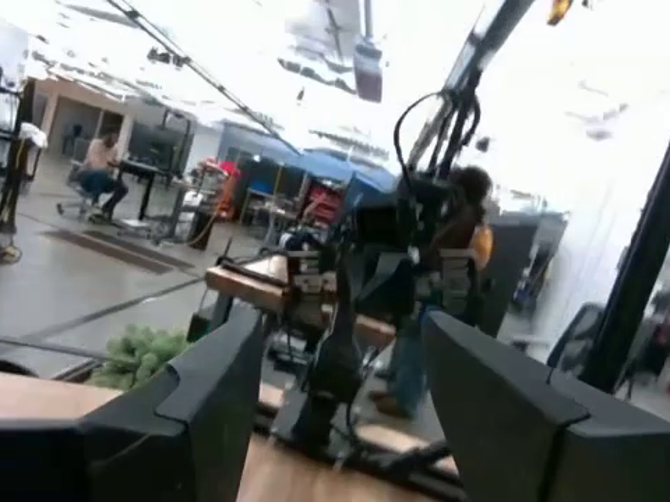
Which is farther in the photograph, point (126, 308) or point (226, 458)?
point (126, 308)

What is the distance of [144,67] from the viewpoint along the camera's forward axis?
16.409ft

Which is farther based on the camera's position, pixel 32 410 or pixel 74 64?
pixel 74 64

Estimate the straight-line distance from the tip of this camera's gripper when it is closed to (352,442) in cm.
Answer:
66.1

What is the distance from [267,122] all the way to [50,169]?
2.572m

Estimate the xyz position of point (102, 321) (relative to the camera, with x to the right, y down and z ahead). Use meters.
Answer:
(-1.525, 0.462, 2.869)

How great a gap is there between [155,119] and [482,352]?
18.547 feet

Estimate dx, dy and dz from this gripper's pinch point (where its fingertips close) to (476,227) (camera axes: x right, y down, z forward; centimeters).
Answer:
(14.6, -4.4, 38.1)

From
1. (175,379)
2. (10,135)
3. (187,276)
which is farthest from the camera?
(187,276)

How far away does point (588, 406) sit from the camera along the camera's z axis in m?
0.063

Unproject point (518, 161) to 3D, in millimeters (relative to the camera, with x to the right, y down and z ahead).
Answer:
(1892, -931, 4782)

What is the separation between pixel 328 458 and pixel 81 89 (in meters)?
5.567

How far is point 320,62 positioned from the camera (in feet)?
16.007

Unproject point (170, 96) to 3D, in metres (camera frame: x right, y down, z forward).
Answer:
(-1.877, -1.762, 5.063)

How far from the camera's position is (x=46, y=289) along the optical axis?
310.1cm

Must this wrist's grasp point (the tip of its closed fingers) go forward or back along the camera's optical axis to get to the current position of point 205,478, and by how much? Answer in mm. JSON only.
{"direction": "back", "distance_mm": 49}

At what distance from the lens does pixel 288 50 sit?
15.926 feet

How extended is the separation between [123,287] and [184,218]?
1.830 meters

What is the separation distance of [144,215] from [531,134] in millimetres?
4375

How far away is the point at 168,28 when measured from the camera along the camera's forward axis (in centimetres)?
482.8

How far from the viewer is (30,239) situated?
408.3 centimetres

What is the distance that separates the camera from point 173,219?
528.2cm

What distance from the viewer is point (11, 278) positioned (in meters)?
3.098

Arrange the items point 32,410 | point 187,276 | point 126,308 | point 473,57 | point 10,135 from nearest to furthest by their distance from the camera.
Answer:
point 32,410 < point 473,57 < point 126,308 < point 10,135 < point 187,276

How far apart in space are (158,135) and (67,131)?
1020mm

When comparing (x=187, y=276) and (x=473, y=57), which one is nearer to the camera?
(x=473, y=57)

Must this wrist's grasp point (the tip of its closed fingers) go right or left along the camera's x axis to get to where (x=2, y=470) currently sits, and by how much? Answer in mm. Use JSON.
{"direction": "left", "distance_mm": 29}
